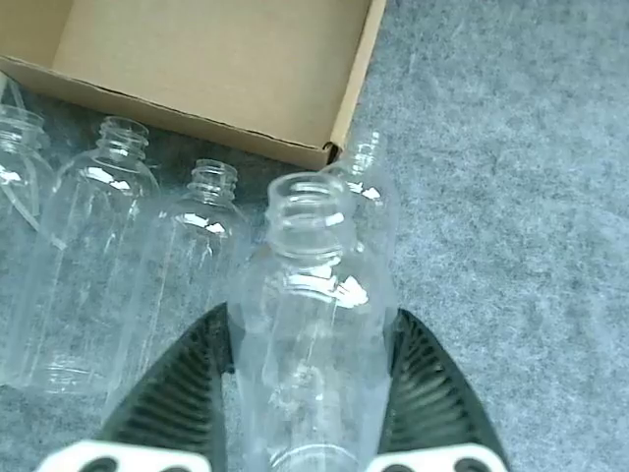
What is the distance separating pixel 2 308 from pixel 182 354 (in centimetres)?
14.5

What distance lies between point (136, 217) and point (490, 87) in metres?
0.181

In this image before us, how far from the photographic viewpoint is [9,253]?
200mm

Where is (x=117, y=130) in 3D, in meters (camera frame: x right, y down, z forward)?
(-0.087, -0.044, 0.186)

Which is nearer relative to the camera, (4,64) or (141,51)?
(4,64)

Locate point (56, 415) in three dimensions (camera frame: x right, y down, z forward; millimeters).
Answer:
(-116, 77, 192)

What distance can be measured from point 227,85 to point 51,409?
0.543 feet

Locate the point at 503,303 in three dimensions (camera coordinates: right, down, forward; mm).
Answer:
(82, 31, 204)

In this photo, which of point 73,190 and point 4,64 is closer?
point 4,64

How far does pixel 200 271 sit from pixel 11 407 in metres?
0.099

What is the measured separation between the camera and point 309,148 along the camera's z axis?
172 mm

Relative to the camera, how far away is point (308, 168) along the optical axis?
0.682ft

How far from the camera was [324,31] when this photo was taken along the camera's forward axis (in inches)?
8.60

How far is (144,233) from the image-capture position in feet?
0.668

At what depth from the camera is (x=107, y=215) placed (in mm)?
204

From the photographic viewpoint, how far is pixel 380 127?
214 mm

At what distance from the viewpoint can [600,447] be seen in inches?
7.78

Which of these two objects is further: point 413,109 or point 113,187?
point 413,109

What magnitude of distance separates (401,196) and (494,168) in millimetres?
47

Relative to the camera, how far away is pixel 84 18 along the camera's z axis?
214 millimetres

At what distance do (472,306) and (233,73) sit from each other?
6.21 inches
